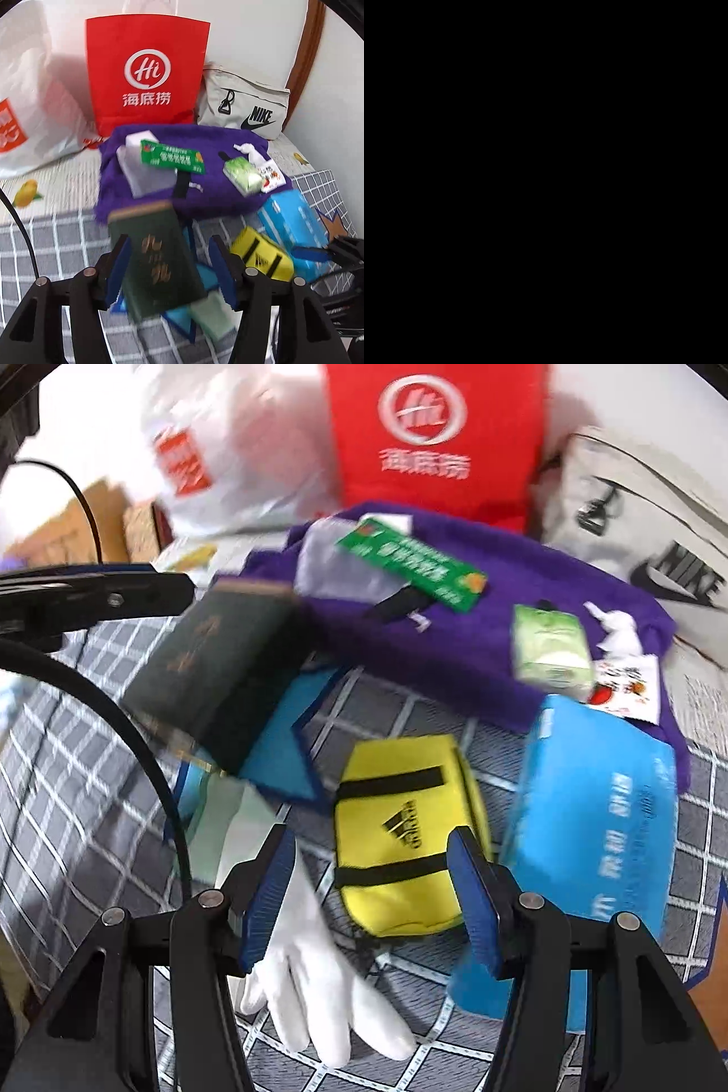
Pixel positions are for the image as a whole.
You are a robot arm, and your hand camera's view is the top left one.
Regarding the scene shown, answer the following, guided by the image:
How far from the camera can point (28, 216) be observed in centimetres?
19.9

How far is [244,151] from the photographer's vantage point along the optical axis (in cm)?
38.9

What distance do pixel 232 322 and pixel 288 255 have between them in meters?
0.136

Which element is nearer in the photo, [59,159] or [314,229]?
[314,229]

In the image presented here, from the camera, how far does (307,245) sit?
7.81 inches

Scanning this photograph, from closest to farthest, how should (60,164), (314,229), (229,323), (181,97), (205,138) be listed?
(229,323), (314,229), (60,164), (181,97), (205,138)

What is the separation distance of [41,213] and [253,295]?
0.304 metres

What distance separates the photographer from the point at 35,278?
14.3 centimetres

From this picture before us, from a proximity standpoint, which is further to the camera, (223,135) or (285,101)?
(285,101)

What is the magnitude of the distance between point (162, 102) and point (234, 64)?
246mm

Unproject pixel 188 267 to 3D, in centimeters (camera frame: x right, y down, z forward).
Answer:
(0.7, 8.4, 15.6)

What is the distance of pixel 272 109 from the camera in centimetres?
42.1

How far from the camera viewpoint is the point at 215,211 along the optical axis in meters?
0.251

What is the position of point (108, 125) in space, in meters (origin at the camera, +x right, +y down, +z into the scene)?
(-0.158, -0.128, 0.340)

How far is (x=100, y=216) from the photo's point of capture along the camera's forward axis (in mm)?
184

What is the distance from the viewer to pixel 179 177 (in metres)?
0.297

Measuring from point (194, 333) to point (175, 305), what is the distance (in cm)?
7.7
